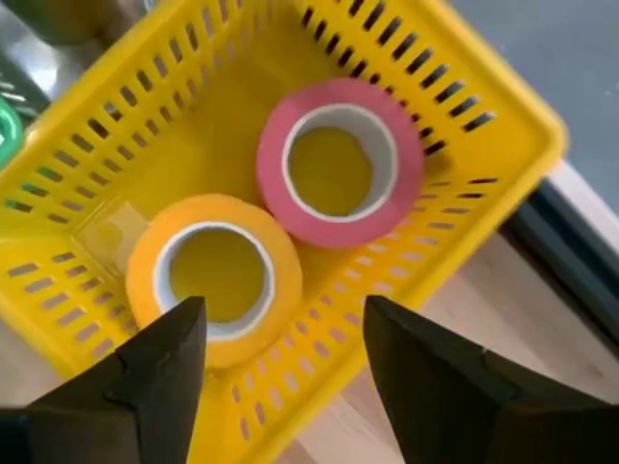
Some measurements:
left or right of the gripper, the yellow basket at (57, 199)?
left
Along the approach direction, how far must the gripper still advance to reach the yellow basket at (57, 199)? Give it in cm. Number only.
4.7
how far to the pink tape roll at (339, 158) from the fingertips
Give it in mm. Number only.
87
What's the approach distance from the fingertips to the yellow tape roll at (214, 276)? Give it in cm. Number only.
6.0
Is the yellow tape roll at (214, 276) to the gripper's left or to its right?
left
